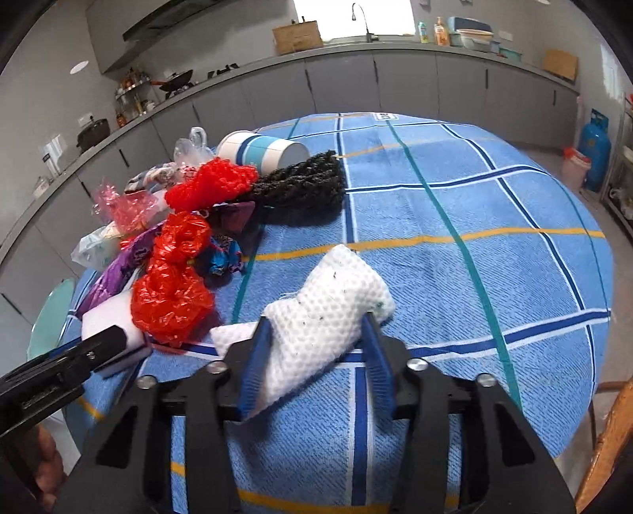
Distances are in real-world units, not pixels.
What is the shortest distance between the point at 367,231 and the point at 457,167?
0.437 feet

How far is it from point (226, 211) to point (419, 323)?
0.557ft

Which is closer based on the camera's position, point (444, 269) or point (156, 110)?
point (444, 269)

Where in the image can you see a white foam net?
(328,305)

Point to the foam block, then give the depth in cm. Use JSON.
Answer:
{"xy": [105, 312], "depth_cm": 13.7}

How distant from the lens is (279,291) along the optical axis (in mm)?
159

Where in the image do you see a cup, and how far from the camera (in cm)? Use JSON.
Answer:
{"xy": [261, 150], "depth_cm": 21.3}

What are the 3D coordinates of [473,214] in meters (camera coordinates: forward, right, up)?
(0.161, 0.127, 0.036)

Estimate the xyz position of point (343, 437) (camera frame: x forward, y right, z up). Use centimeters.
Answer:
(8.9, 1.4, -8.0)

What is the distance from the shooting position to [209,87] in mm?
1244

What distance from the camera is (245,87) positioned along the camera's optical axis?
49.85 inches

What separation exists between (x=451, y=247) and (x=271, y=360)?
0.13 m

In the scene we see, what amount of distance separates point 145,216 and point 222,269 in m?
0.12

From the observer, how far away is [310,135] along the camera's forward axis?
0.34 meters

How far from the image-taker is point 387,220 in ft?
0.60

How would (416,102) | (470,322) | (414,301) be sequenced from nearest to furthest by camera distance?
(470,322)
(414,301)
(416,102)

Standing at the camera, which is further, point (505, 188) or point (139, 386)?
point (505, 188)

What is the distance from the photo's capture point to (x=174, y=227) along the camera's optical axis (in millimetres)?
151

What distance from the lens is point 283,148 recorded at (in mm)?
206

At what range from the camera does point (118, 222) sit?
7.60 inches

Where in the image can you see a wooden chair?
(609, 447)
